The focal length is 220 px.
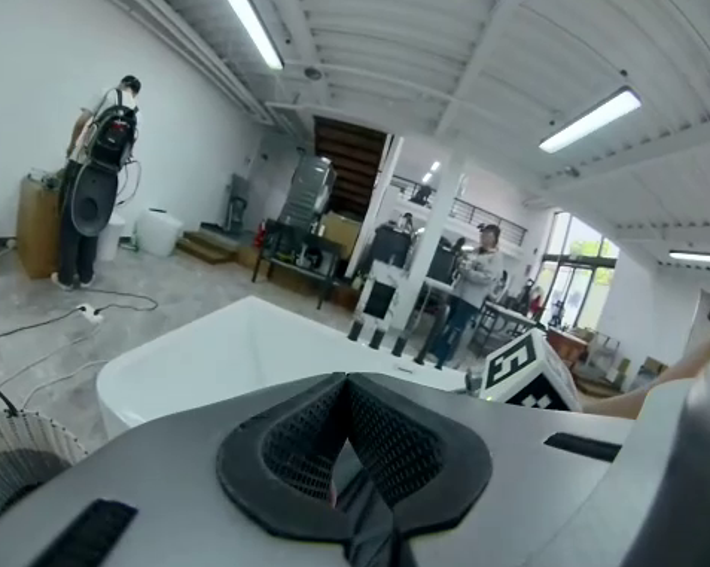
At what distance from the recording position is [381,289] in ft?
8.66

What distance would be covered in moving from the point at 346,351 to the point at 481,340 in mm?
3134

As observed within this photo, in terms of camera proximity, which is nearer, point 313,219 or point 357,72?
point 357,72

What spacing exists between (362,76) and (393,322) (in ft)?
10.59

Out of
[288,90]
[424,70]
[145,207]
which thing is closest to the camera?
[424,70]

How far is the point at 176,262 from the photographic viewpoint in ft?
7.52

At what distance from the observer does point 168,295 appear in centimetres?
159.4

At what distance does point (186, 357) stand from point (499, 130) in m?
3.55

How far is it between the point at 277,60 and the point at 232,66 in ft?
4.20

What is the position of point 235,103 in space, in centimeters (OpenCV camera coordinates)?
(-193.6, -293.8, 274.5)

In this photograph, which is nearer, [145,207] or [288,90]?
[145,207]

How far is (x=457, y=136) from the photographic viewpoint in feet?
8.77

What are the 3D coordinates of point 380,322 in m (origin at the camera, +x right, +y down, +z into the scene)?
(0.306, 0.469, 2.706)

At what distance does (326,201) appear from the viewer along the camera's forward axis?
3.50 metres

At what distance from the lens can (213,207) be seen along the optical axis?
3.48 metres

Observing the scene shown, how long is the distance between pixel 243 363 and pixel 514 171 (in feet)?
12.93

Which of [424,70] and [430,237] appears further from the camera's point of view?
[430,237]

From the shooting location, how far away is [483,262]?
6.814ft

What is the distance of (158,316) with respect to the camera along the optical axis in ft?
4.25

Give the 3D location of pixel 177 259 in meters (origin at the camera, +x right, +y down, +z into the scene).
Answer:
(-2.241, -0.269, 2.378)

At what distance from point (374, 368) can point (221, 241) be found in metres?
3.33

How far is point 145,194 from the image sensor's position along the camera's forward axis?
6.749ft

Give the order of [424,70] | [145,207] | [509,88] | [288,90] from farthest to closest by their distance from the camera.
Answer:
[288,90] → [145,207] → [424,70] → [509,88]
